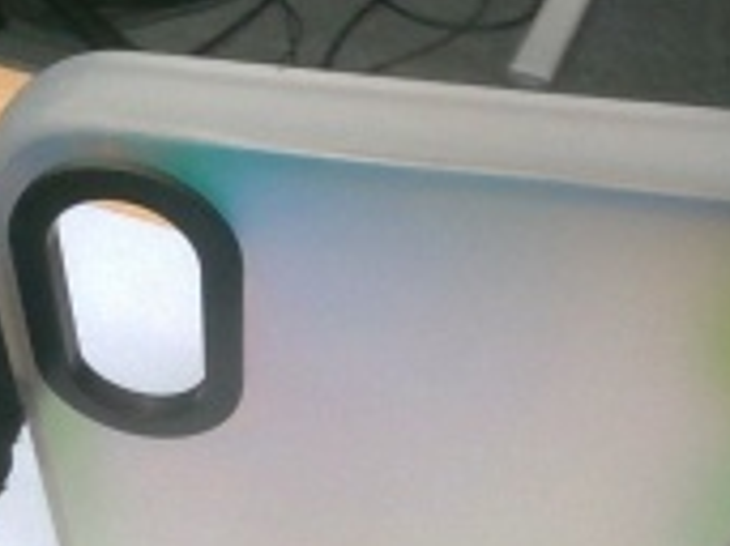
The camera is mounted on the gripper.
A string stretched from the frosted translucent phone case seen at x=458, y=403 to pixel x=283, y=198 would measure 24 millimetres.
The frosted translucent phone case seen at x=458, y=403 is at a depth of 78 millimetres.
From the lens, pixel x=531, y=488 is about 85 millimetres away.
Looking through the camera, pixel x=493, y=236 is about 66 millimetres away.
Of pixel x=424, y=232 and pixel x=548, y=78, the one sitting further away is pixel x=548, y=78.
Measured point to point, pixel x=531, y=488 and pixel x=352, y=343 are 24 millimetres apart.
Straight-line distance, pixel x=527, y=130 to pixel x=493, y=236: 8 millimetres.
